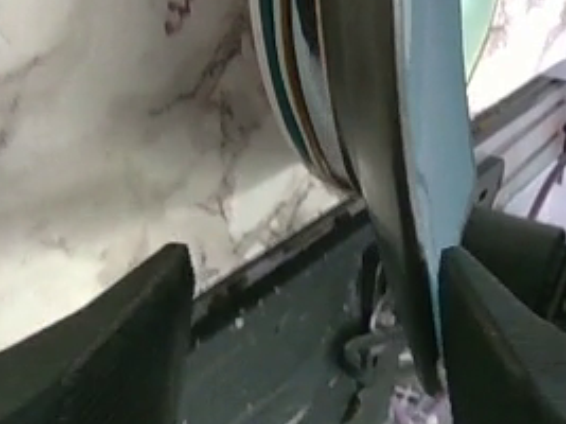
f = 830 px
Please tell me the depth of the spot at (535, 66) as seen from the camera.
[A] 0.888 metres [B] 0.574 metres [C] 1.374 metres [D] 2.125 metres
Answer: B
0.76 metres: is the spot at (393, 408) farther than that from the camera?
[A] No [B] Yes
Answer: A
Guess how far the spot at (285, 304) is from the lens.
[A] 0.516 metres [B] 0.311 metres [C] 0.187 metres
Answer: B
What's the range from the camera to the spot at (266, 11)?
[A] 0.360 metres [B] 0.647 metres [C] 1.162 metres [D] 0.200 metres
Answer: D
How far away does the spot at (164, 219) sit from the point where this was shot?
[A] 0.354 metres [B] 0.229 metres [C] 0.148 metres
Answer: B
